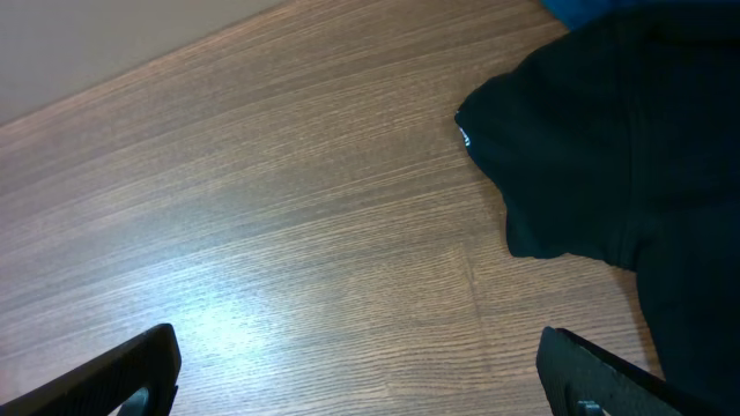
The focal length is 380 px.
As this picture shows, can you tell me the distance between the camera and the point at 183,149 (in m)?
0.372

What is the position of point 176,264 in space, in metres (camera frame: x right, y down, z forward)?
(-0.175, 0.053, 0.343)

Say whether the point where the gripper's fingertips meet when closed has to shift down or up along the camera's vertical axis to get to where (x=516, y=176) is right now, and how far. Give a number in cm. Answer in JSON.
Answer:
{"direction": "up", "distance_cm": 5.7}

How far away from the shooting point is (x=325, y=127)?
0.337 meters

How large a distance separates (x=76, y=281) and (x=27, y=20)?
246 millimetres

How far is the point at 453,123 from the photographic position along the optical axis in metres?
0.308

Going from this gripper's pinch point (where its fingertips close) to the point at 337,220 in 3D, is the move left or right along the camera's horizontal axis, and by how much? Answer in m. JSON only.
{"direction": "left", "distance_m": 0.024}

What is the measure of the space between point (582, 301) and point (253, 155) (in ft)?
0.959

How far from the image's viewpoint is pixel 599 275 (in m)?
0.256

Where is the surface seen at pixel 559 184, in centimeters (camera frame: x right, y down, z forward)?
(13.4, -1.6, 25.9)

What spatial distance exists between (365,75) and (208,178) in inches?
6.94

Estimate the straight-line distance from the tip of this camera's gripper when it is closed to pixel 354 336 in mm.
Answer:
204

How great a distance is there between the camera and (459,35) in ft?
1.066

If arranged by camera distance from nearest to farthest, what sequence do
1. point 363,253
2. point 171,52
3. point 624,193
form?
point 624,193, point 363,253, point 171,52

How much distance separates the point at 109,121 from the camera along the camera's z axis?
0.407m

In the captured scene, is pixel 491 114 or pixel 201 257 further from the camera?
pixel 201 257

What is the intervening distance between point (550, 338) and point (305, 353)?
0.239m

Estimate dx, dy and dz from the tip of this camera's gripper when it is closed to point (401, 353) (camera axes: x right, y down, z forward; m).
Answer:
(0.026, 0.073, 0.182)

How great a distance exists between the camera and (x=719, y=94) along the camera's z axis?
0.244 meters

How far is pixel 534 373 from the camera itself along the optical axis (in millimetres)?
252

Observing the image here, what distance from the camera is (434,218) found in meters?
0.293

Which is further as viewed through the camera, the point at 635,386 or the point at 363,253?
the point at 363,253

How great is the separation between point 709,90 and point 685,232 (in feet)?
0.319

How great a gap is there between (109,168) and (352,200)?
0.273 meters

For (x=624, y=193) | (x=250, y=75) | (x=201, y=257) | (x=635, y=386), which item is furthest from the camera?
(x=250, y=75)

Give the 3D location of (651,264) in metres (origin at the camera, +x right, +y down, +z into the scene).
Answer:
(0.183, 0.037, 0.238)

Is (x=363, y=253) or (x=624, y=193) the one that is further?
(x=363, y=253)
